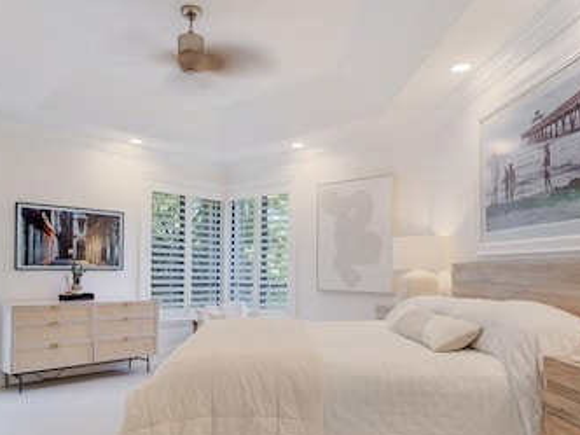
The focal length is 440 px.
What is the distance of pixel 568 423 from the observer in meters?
1.52

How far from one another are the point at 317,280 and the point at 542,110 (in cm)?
290

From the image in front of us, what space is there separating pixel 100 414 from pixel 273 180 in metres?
3.38

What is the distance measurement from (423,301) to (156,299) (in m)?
3.18

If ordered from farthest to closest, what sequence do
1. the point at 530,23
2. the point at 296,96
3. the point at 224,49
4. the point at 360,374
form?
the point at 296,96 > the point at 224,49 > the point at 530,23 > the point at 360,374

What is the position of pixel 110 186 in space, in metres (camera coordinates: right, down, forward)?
(-2.03, -0.33, 4.90)

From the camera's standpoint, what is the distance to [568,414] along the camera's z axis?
1530mm

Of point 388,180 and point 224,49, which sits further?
point 388,180

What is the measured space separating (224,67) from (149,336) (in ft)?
9.38

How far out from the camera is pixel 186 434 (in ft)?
5.23

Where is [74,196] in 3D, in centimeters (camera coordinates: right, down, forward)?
(-230, -20, 458)

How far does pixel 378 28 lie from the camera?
2990 mm

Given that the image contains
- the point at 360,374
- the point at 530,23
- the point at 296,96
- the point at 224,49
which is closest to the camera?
the point at 360,374

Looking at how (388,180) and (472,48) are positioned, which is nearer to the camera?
(472,48)

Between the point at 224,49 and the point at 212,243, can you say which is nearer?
the point at 224,49

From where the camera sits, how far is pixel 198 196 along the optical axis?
5.77 metres

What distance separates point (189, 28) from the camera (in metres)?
3.00

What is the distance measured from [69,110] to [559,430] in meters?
4.38

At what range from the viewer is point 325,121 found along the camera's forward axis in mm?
4495

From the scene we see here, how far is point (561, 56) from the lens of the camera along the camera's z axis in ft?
8.39

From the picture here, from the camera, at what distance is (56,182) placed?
14.7 ft

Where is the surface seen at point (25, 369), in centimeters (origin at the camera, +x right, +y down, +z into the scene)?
(-236, 135, 361)

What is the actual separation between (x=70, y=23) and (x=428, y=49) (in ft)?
7.71
